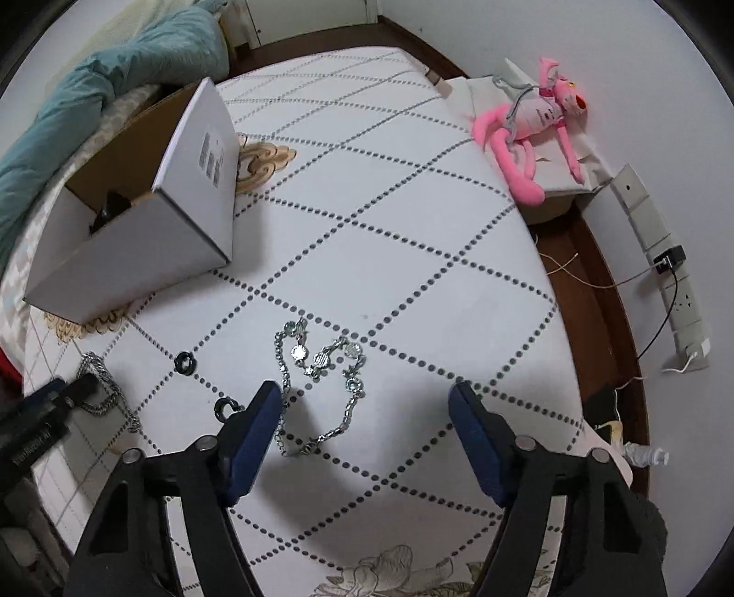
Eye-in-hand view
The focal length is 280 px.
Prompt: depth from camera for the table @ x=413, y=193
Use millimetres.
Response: 155 millimetres

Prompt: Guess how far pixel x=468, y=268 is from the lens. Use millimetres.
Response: 138 millimetres

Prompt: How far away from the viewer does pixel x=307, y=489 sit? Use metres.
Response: 0.112 metres

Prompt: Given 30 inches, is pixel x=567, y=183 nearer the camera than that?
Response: yes

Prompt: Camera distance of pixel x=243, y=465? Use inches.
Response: 2.7 inches

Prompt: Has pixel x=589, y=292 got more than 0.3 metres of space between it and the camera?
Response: yes

